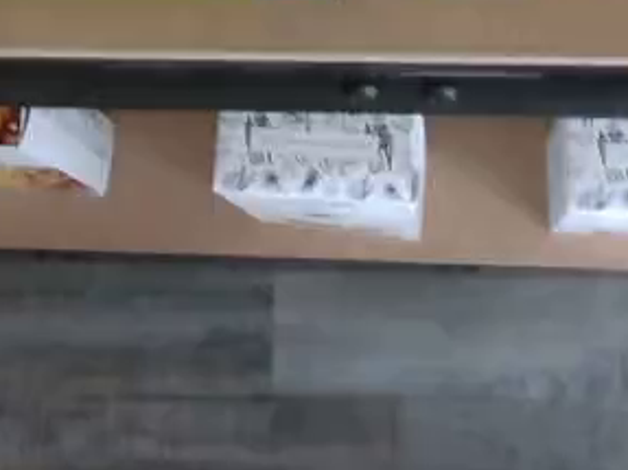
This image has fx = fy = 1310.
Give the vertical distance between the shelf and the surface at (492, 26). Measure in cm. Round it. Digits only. 0
